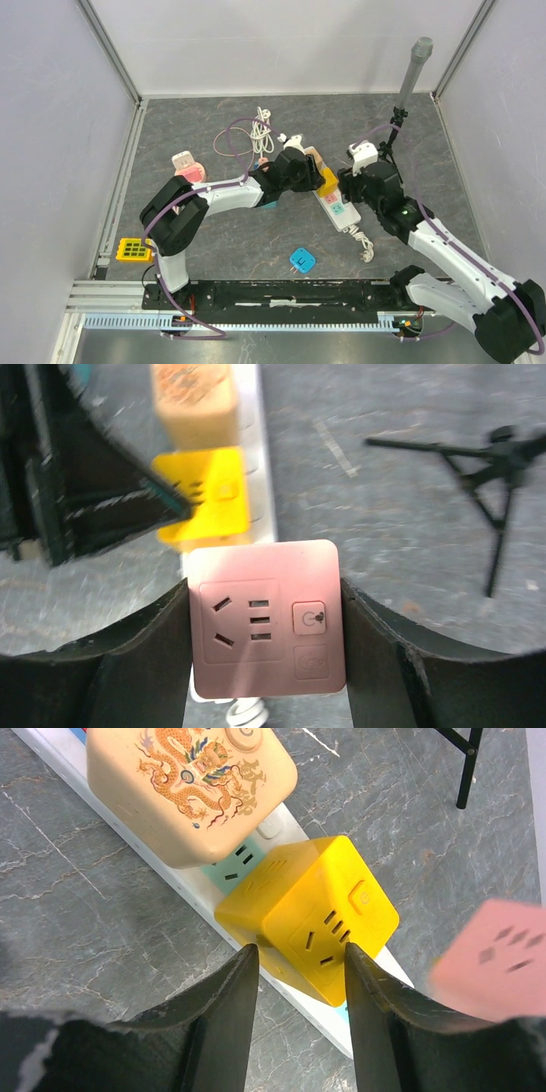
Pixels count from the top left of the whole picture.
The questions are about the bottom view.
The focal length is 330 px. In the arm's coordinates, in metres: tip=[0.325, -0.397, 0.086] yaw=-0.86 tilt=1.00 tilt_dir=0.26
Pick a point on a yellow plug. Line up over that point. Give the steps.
Yellow plug: pixel (312, 918)
Where the gripper would land: (300, 952)
Offset right in the image ≈ -0.001 m
Offset up in the image ≈ 0.016 m
Image right, in the arm's axes = (cos(yaw), sin(yaw)) = (cos(-0.86), sin(-0.86)) = (0.652, -0.758)
Image up, in the arm's axes = (-sin(yaw), cos(yaw)) = (0.758, 0.652)
Move = offset right × image right + offset up × image up = -0.001 × (0.652, -0.758) + 0.016 × (0.758, 0.652) = (0.011, 0.011) m
Goal = tip + move = (0.325, -0.397) + (0.011, 0.011) = (0.336, -0.386) m
Length of the move = √(0.011² + 0.011²) = 0.016 m
Lined up before the move (within 0.02 m)? 0.016 < 0.02, so yes
